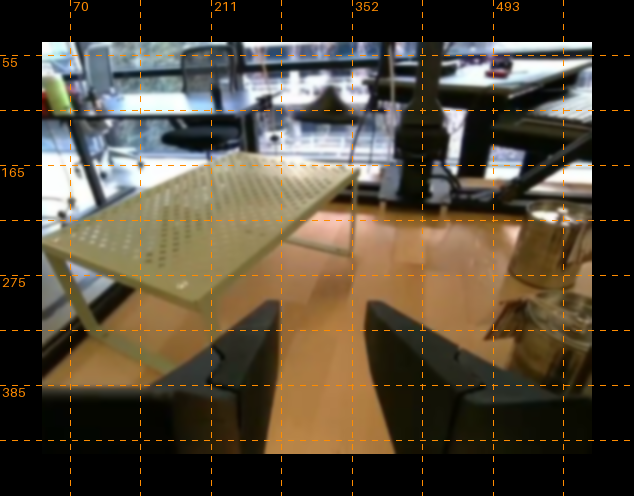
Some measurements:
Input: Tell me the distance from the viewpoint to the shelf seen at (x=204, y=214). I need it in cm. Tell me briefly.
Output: I'd estimate 38.5 centimeters.
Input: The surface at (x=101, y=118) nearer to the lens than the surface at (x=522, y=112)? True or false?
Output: False.
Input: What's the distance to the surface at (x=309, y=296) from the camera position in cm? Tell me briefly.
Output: That's 48.2 centimeters.
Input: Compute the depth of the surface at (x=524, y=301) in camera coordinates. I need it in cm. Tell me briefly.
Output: The depth is 32.9 centimeters.
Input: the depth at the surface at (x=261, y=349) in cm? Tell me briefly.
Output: I'd say 7.3 centimeters.
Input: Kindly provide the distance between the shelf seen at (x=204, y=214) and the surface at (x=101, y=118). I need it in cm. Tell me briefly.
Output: I get 200.5 centimeters.
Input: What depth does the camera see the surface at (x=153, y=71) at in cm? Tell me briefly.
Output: I'd say 327.1 centimeters.
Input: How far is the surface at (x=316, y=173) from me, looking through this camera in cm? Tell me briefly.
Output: Its depth is about 48.3 centimeters.
